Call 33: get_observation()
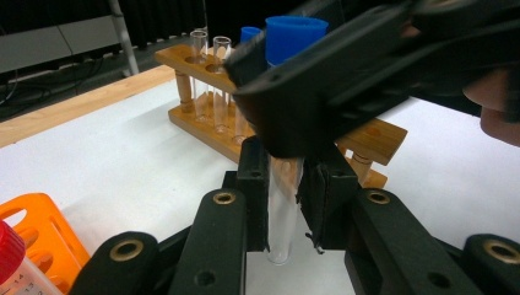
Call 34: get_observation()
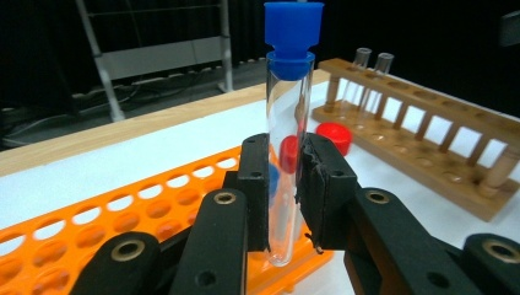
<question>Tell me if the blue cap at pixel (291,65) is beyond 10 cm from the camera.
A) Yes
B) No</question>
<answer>B</answer>
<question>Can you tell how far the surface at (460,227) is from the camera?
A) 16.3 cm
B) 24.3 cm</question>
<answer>B</answer>
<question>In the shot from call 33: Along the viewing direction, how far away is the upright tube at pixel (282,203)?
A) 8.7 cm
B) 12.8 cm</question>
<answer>A</answer>
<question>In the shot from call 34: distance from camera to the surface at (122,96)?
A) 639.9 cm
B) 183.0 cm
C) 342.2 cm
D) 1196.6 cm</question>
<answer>B</answer>
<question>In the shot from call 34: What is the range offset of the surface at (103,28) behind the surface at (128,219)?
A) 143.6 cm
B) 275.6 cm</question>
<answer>A</answer>
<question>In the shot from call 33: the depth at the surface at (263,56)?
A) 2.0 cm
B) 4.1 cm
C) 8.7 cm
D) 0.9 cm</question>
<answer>C</answer>
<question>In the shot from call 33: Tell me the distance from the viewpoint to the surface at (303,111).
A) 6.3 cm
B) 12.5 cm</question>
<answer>A</answer>
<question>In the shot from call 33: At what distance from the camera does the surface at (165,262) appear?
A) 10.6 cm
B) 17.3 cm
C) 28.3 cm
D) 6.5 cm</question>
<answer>D</answer>
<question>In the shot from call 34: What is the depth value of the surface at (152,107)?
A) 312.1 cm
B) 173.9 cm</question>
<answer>B</answer>
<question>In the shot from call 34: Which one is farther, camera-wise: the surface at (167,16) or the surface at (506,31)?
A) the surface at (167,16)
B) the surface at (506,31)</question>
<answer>A</answer>
